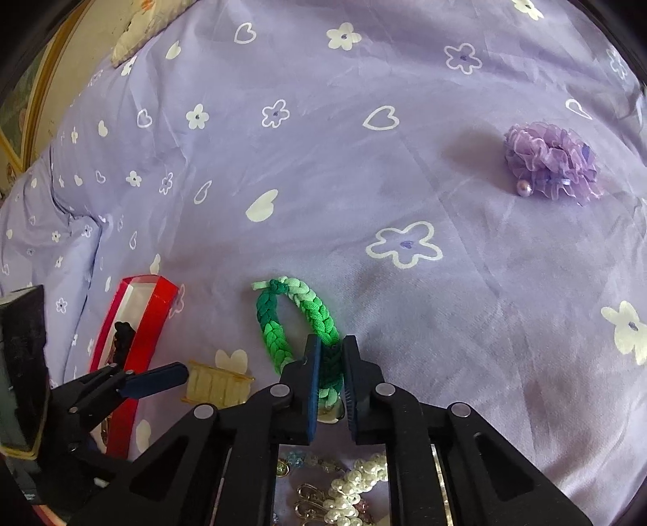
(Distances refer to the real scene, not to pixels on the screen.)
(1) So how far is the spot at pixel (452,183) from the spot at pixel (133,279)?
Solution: They're about 0.428 m apart.
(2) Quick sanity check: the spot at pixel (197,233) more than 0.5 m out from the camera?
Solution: No
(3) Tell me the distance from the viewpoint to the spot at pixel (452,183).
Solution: That's 0.146 m.
